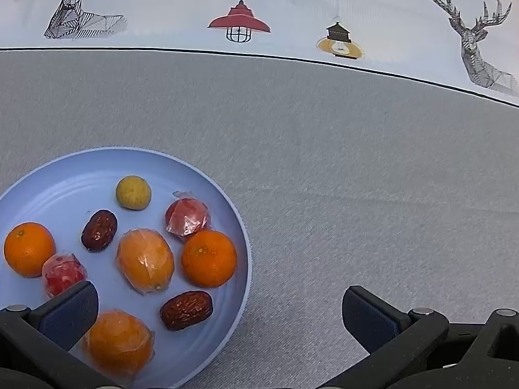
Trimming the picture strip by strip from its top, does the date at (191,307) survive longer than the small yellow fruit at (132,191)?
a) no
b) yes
b
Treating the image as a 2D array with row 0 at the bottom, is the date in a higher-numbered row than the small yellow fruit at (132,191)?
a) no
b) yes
a
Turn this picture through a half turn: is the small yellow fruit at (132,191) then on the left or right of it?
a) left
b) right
b
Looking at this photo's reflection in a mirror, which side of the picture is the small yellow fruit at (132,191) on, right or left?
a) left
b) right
b
